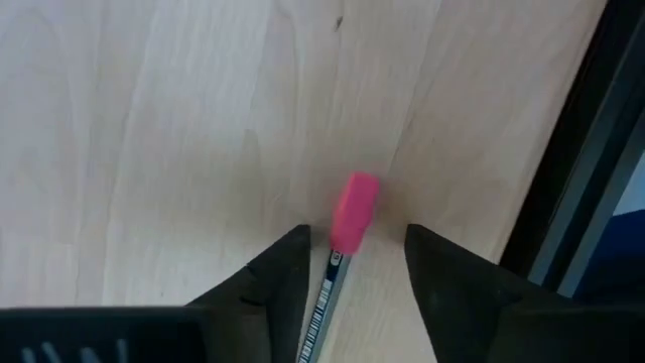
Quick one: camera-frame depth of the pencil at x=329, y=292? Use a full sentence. The camera sees the pencil at x=329, y=292 at a depth of 4.5 inches.
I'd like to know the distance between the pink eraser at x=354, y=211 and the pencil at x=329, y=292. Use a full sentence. The pencil at x=329, y=292 lies at a distance from the pink eraser at x=354, y=211 of about 1.3 inches.
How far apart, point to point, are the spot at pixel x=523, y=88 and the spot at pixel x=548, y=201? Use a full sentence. distance from the spot at pixel x=523, y=88 to the spot at pixel x=548, y=201 is roughly 1.5 inches
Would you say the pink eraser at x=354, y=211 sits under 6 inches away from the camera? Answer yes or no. yes
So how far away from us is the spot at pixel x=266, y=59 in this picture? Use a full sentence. The estimated depth of the spot at pixel x=266, y=59 from the camera is 3.8 inches.
